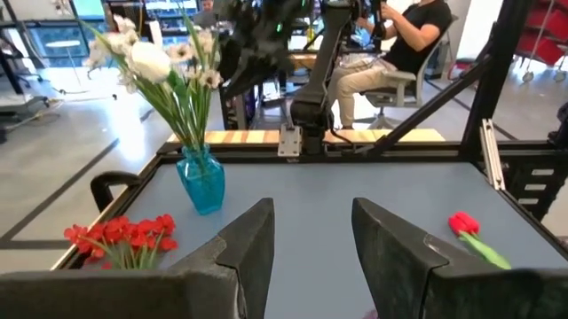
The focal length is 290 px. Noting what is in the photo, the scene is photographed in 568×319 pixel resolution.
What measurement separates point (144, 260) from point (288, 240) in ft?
0.721

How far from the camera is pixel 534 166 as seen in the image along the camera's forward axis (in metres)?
0.664

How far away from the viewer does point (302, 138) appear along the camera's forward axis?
2.255 feet

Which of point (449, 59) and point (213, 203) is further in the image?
point (449, 59)

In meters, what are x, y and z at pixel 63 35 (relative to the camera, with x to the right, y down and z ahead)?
(-3.247, -1.852, 4.127)

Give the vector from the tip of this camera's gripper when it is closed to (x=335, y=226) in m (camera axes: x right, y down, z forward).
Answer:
(0.073, 0.092, 0.389)

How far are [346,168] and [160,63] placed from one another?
458 mm

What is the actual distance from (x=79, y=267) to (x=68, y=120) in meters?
3.794

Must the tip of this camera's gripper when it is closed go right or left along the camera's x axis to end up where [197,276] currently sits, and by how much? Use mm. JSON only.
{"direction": "left", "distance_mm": 23}

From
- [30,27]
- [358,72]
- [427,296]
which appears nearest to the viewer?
[427,296]

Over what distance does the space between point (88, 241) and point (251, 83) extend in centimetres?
35.3

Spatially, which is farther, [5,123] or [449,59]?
[449,59]

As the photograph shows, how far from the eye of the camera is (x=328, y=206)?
547mm

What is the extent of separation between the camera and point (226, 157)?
695 millimetres

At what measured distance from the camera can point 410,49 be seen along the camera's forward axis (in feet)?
7.137

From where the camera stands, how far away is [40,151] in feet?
8.884

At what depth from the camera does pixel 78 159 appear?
256.9cm

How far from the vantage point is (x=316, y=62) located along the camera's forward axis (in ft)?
2.066

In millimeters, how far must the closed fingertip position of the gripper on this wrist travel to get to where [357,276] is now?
346

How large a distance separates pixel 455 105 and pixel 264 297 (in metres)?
3.866

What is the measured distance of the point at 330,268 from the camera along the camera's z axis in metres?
0.424

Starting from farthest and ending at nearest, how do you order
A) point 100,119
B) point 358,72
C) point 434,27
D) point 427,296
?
point 100,119
point 358,72
point 434,27
point 427,296

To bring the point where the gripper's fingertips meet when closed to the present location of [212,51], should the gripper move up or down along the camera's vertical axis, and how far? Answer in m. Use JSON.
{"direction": "up", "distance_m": 0.168}

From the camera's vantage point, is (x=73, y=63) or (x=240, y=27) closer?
(x=240, y=27)

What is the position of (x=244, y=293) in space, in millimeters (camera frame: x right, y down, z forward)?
(-9, 29, 64)

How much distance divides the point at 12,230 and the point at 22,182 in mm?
655

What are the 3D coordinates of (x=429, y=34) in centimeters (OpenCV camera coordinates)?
(101.2, -90.8, 201.5)
